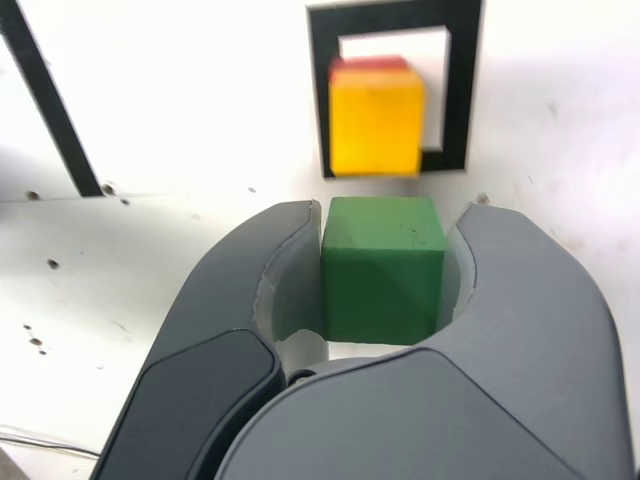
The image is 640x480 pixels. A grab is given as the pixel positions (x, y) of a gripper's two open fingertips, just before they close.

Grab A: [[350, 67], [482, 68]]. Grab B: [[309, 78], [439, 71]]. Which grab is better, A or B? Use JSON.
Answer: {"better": "B", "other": "finger_hits_object"}

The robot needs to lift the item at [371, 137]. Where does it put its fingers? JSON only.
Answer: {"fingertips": [[312, 117], [434, 113]]}

